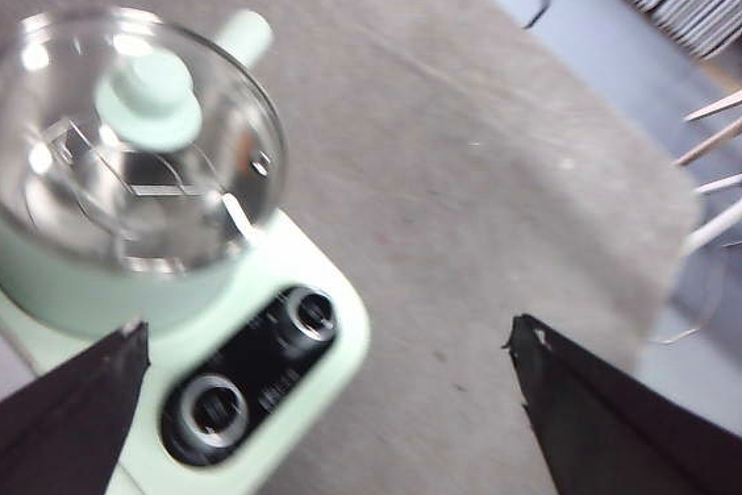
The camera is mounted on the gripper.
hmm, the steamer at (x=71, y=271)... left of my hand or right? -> Left
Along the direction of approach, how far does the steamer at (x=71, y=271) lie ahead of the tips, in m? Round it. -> Approximately 0.13 meters
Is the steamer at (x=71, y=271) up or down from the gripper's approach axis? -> Down
